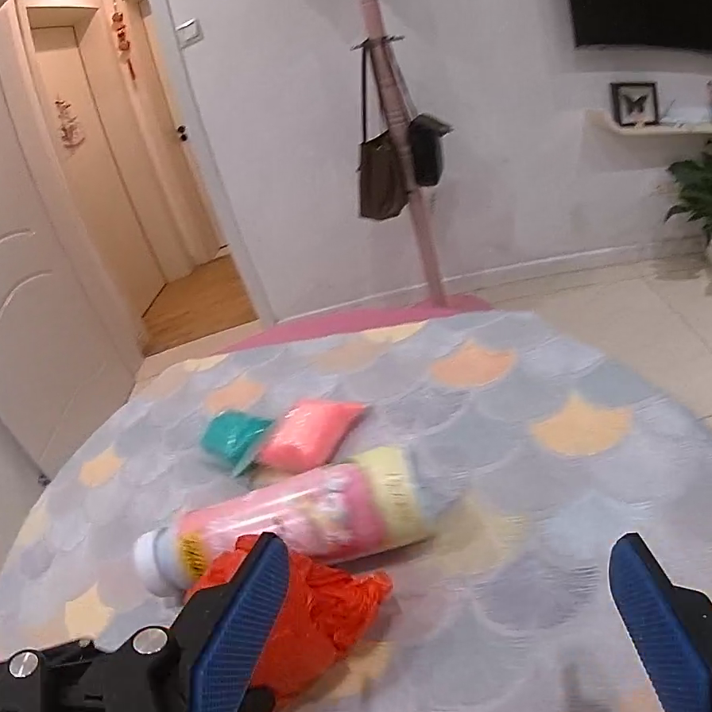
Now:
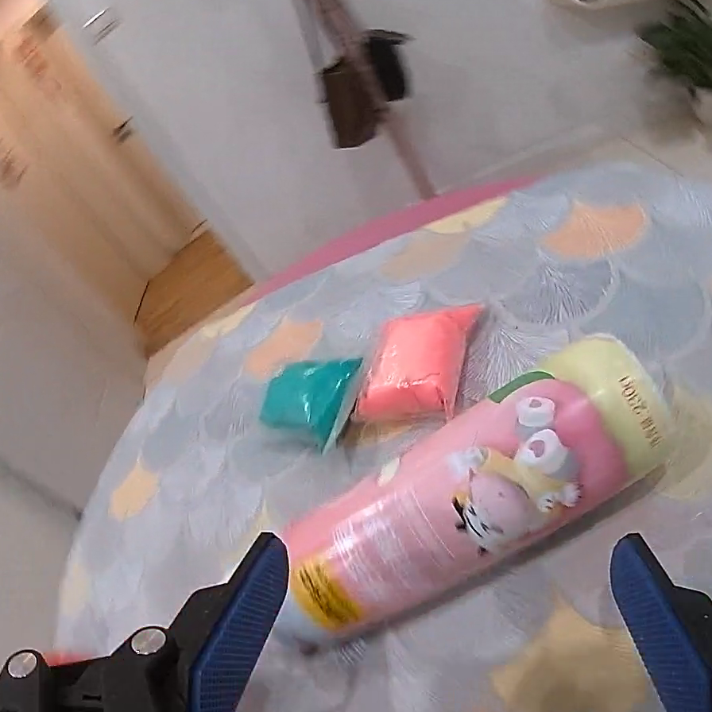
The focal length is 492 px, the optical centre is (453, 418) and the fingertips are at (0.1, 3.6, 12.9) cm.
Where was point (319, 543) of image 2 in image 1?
[198, 527]
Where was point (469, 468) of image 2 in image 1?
[291, 504]
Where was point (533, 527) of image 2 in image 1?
[321, 551]
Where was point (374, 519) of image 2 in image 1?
[233, 521]
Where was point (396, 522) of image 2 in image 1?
[243, 525]
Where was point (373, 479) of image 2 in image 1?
[241, 498]
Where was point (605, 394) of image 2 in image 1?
[378, 481]
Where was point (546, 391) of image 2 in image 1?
[349, 470]
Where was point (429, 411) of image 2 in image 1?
[303, 467]
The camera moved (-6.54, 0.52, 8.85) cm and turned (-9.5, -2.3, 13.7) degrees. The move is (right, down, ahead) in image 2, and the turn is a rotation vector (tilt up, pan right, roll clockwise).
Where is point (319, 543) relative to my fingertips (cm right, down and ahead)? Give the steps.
Same point in image 1: (198, 527)
Lens distortion: too large to triangulate
Estimated depth ~ 14.9 cm
Right of the camera ~ -4.3 cm
Down from the camera ~ 4.0 cm
From the fingertips = (right, down, depth) - fingertips = (-4.3, 4.0, 14.9) - (0.1, 3.6, 12.9) = (-4.4, 0.4, 2.0) cm
Between the fingers? no
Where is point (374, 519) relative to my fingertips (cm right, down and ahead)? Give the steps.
Same point in image 1: (233, 521)
Lens distortion: too large to triangulate
Estimated depth ~ 14.5 cm
Right of the camera = (x - centre x) * depth / focal length = (374 - 453) * 14.5 / 492 = -2.3 cm
Down from the camera = (y - centre y) * depth / focal length = (519 - 418) * 14.5 / 492 = 3.0 cm
From the fingertips = (right, down, depth) - fingertips = (-2.3, 3.0, 14.5) - (0.1, 3.6, 12.9) = (-2.4, -0.6, 1.6) cm
Between the fingers? no
